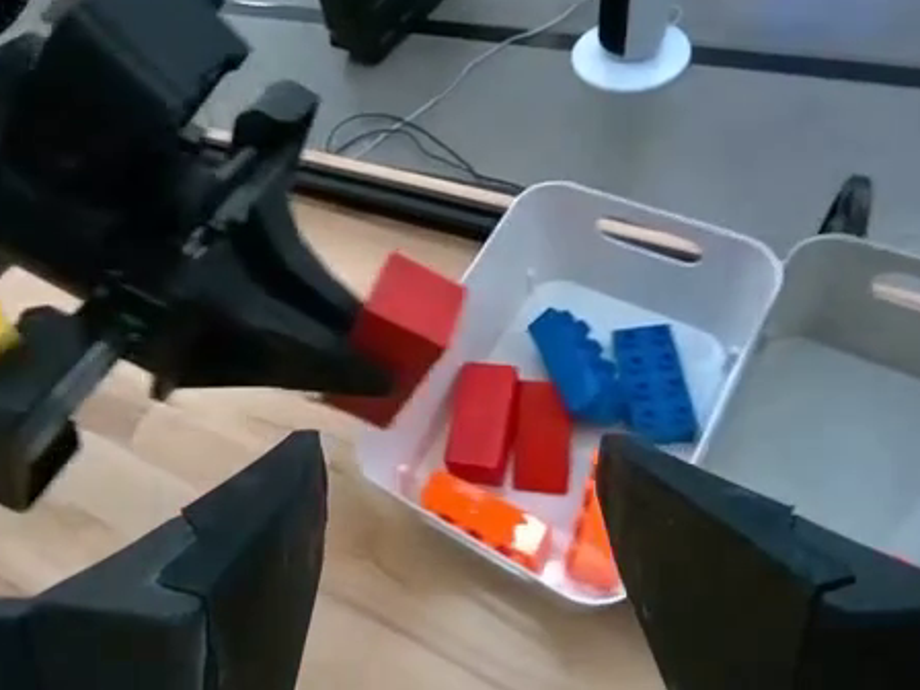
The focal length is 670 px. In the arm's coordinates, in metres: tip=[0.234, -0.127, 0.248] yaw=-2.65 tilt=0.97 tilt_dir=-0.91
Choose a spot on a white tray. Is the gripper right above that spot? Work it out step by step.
White tray: pixel (571, 282)
Going straight down, the gripper lands at: (555, 678)
Offset right in the picture ≈ 0.036 m
Offset up in the picture ≈ 0.224 m
Picture right, in the arm's axes = (cos(yaw), sin(yaw)) = (cos(-2.65), sin(-2.65)) = (-0.882, -0.472)
Picture up, in the arm's axes = (-sin(yaw), cos(yaw)) = (0.472, -0.882)
Move = offset right · picture right + offset up · picture up = 0.036 · (-0.882, -0.472) + 0.224 · (0.472, -0.882) = (0.074, -0.215) m
Target = tip + move = (0.234, -0.127) + (0.074, -0.215) = (0.308, -0.342) m
Distance to move = √(0.074² + (-0.215)²) = 0.227 m
Lined up (within 0.02 m)? 0.227 ≥ 0.02, so no
